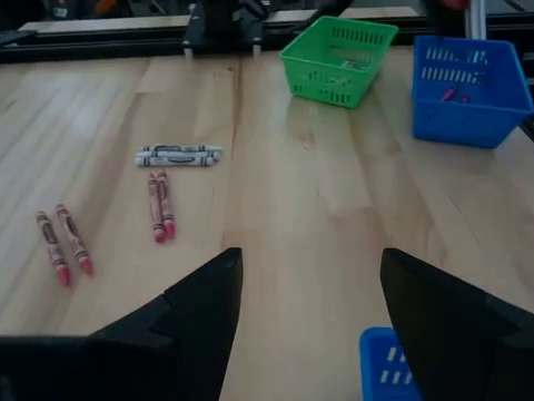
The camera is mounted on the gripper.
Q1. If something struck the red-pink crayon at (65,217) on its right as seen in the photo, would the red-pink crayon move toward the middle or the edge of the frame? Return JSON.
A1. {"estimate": "the edge"}

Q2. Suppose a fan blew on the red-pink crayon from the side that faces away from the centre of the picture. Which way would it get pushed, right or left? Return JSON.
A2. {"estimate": "right"}

